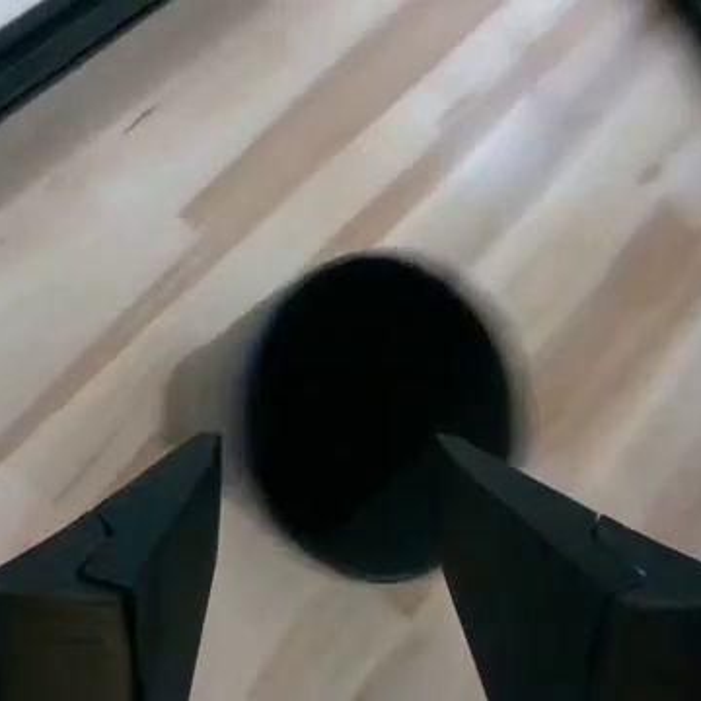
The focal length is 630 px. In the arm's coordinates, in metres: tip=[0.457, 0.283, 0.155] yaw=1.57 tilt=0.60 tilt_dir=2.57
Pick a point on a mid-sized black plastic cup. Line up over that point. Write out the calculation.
Mid-sized black plastic cup: at (417, 359)
Spot straight below the gripper: (170, 456)
Offset right in the picture ≈ 0.051 m
Offset up in the picture ≈ 0.028 m
Picture right, in the arm's axes = (cos(yaw), sin(yaw)) = (cos(1.57), sin(1.57)) = (0.001, 1.000)
Picture up, in the arm's axes = (-sin(yaw), cos(yaw)) = (-1.000, 0.001)
Move = offset right · picture right + offset up · picture up = 0.051 · (0.001, 1.000) + 0.028 · (-1.000, 0.001) = (-0.028, 0.051) m
Goal = tip + move = (0.457, 0.283) + (-0.028, 0.051) = (0.429, 0.334) m
Distance to move = √((-0.028)² + 0.051²) = 0.058 m
Lined up before the move (within 0.02 m)? 0.058 ≥ 0.02, so no
